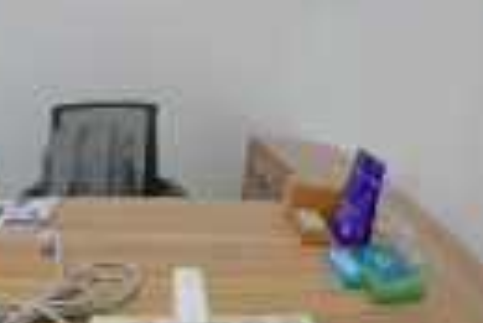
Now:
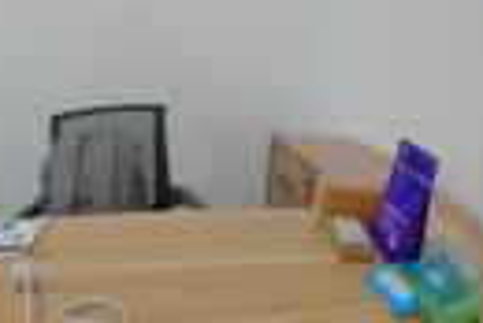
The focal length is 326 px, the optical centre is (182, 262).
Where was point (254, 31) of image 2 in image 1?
[244, 39]
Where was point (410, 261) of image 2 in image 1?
[360, 246]
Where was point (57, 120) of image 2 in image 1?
[57, 112]
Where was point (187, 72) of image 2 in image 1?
[178, 73]
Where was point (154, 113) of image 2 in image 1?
[147, 110]
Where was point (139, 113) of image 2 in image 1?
[134, 109]
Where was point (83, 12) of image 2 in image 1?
[86, 10]
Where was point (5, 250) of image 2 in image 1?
[24, 222]
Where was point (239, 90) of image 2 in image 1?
[225, 93]
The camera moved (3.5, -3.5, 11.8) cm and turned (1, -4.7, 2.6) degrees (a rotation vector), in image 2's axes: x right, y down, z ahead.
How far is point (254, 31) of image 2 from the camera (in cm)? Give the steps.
Same point in image 1: (244, 39)
Lens distortion: too large to triangulate
Estimated depth ≈ 126.7 cm
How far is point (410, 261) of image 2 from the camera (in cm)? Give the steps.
Same point in image 1: (360, 246)
Lens distortion: too large to triangulate
Estimated depth ≈ 40.8 cm
